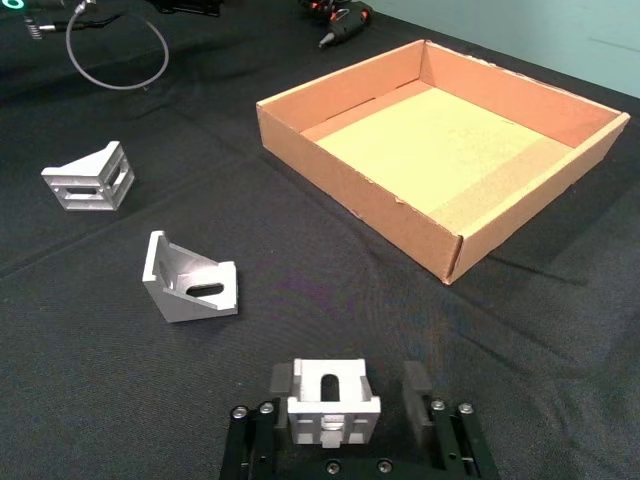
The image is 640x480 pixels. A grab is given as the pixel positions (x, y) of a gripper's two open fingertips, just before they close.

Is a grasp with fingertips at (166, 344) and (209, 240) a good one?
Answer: Yes

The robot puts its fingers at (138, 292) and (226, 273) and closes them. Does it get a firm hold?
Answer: Yes

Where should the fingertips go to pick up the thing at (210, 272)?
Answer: [[166, 335], [193, 245]]

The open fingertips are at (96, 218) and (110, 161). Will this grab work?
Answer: Yes

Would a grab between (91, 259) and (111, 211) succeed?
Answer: No

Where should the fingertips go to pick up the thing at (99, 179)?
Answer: [[42, 206], [146, 166]]

